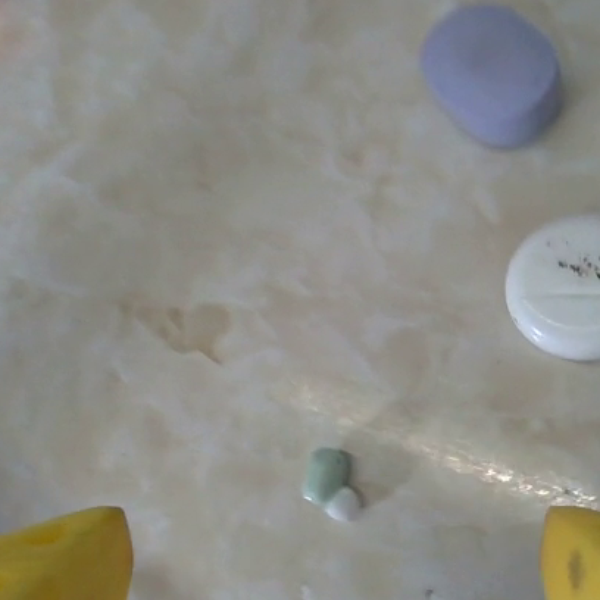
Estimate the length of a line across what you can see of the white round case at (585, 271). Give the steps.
True span ≈ 4.7 cm
Edge pixels: (585, 216), (585, 361)
Span in pixels = 361 - 216 = 145 px
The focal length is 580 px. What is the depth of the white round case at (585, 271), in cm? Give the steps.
Distance from the camera = focal length × true span / span in pixels = 580 × 4.7 / 145 = 18.8 cm
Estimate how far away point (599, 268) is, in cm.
18.2
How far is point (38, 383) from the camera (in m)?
0.322
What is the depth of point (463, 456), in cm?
20.7
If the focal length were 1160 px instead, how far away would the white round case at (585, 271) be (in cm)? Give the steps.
Distance from the camera = focal length × true span / span in pixels = 1160 × 4.7 / 145 = 37.6 cm
